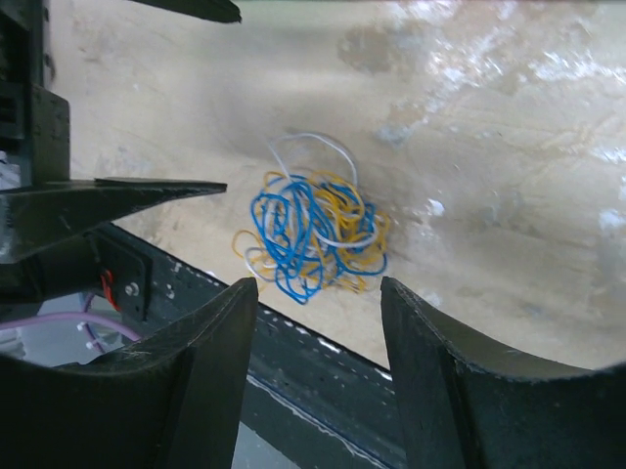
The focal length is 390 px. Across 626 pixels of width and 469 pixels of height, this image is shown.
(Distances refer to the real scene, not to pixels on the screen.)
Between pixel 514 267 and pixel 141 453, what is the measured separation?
0.598 feet

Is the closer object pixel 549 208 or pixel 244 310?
pixel 244 310

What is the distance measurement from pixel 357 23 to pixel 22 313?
0.376 metres

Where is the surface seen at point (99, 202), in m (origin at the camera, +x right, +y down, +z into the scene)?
(-0.090, -0.015, 0.154)

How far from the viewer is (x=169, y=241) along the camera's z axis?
356mm

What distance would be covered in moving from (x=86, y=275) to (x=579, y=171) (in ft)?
1.416

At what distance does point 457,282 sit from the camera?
0.688 ft

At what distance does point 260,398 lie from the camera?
0.308m

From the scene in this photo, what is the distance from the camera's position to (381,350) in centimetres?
24.4

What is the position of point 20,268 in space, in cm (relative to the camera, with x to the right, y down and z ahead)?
(-26.8, 2.5, 33.9)

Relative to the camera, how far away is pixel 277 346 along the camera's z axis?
0.961 feet

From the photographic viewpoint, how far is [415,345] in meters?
0.095

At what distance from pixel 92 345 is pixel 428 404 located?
488 millimetres

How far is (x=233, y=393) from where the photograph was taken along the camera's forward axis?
4.40 inches

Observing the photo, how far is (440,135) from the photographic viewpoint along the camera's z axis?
0.202 metres

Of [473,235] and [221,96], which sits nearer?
[473,235]

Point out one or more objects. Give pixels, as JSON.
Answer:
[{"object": "cables", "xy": [313, 235]}]

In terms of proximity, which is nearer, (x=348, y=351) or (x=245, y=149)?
(x=348, y=351)
